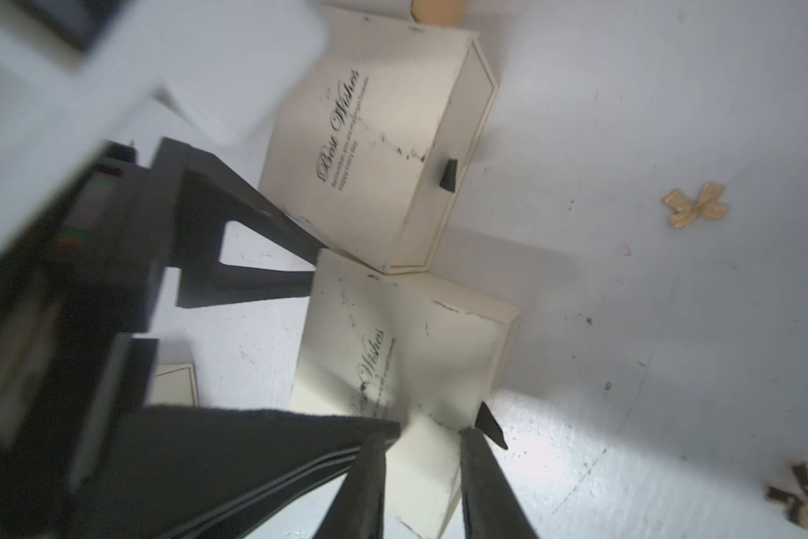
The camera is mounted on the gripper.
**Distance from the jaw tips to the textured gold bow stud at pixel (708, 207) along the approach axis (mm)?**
Close to 36 mm.

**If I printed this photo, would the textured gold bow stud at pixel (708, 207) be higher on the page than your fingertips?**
Yes.

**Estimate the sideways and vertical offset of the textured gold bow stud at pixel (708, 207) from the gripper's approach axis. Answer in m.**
It's 0.094 m right and 0.057 m up in the gripper's frame.

